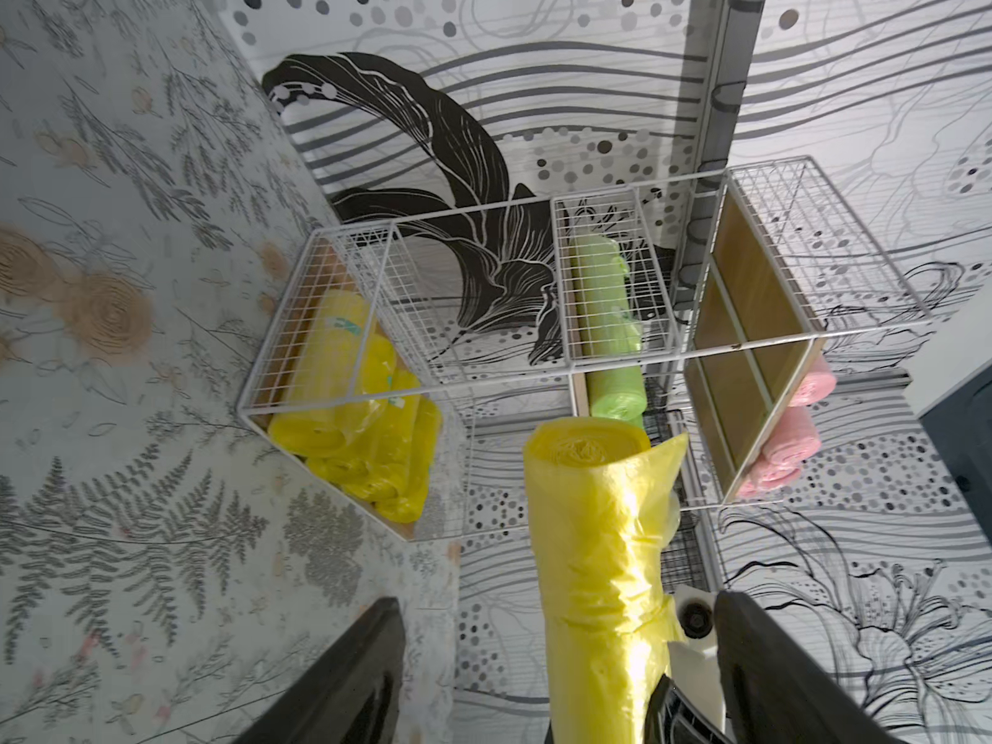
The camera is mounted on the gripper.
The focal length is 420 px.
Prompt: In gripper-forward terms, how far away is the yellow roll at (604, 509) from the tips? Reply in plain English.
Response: Roughly 0.041 meters ahead of the tips.

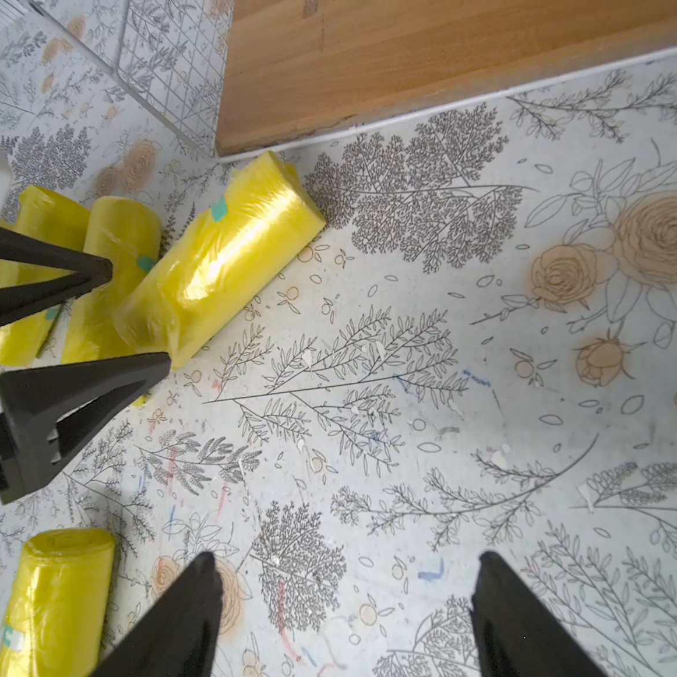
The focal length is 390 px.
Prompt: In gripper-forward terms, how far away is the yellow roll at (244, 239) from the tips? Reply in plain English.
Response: Roughly 0.149 meters ahead of the tips.

